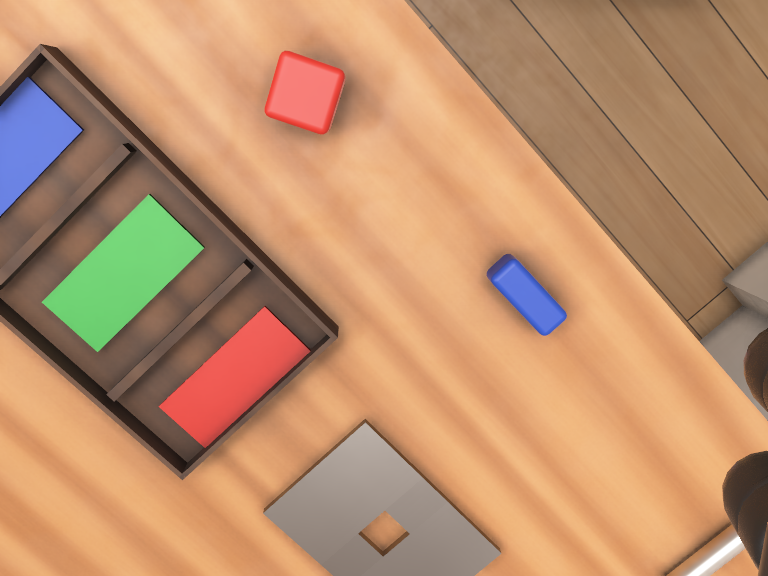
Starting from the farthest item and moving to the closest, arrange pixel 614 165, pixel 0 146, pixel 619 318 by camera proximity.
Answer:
1. pixel 614 165
2. pixel 619 318
3. pixel 0 146

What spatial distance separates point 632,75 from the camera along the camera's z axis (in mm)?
1294

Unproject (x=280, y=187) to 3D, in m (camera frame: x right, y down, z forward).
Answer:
(-0.060, -0.058, 0.411)

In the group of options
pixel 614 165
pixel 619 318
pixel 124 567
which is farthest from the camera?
pixel 614 165

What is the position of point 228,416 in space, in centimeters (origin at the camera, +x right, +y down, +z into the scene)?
(-9.4, 7.8, 43.1)

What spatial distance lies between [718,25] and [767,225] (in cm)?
38.8

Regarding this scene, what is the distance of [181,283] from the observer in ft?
1.359

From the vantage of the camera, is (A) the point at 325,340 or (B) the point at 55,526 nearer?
(A) the point at 325,340

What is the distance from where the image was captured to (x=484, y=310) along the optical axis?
17.08 inches

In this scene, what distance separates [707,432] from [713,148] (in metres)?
1.025

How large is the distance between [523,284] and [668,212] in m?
1.066

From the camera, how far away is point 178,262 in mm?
407

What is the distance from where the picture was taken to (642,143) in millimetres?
1324

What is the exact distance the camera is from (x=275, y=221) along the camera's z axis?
416 millimetres

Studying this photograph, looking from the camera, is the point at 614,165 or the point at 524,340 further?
the point at 614,165

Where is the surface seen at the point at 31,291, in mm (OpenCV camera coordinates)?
(-204, 2, 412)

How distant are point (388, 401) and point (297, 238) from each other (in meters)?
0.117

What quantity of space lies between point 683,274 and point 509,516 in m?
1.063

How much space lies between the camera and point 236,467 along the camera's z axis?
0.453 m

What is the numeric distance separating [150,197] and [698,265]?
4.056 feet

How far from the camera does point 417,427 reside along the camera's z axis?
1.479ft

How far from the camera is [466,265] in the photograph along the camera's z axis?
1.399 ft
